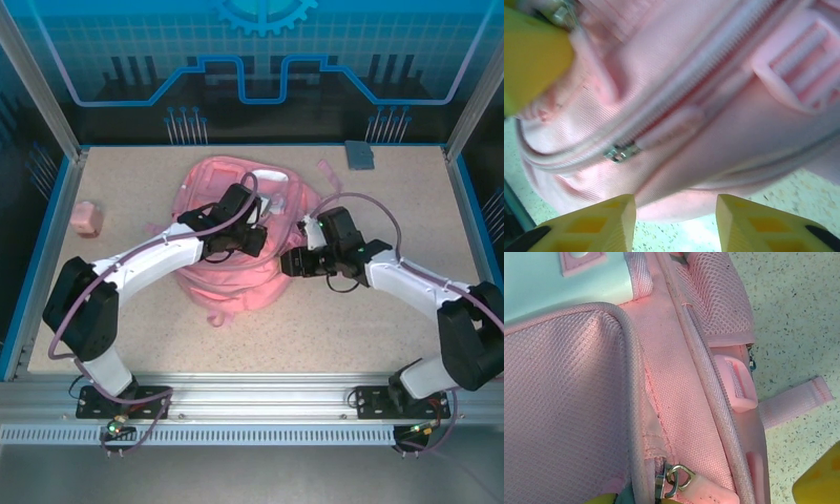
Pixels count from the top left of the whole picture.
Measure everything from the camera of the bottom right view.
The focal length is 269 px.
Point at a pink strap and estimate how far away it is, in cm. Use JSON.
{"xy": [796, 401], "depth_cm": 25.1}
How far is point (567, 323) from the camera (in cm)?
12.8
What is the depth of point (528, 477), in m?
0.120
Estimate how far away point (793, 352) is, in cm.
26.3
